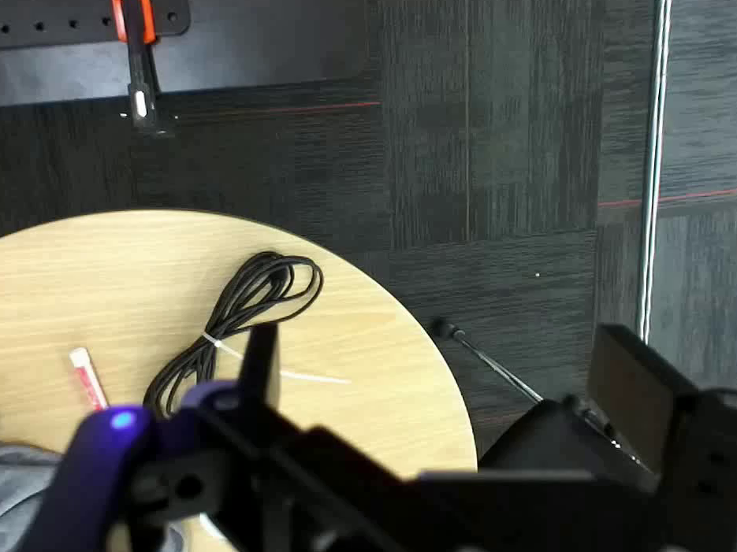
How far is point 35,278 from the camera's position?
2.137ft

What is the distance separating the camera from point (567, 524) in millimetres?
88

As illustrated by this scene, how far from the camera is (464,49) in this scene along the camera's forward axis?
1538mm

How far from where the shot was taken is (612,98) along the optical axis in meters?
1.684

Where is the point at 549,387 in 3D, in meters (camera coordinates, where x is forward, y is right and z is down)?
(1.857, 0.563, 0.348)

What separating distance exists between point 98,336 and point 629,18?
5.278 ft

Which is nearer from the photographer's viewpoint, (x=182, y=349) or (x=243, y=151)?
(x=182, y=349)

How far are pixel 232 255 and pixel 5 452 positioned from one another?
1.189ft

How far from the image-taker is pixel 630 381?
14.5 centimetres

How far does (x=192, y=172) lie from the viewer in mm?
1416

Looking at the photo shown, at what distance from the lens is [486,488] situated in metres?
0.095

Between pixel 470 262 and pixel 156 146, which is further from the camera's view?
pixel 470 262

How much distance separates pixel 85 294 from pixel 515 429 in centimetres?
100.1

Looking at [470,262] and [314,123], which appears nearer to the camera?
[314,123]

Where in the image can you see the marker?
(88, 379)

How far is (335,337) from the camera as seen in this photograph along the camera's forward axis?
783mm

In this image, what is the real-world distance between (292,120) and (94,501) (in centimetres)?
144.4

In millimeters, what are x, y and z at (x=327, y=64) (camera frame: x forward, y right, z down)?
(730, -53, -268)
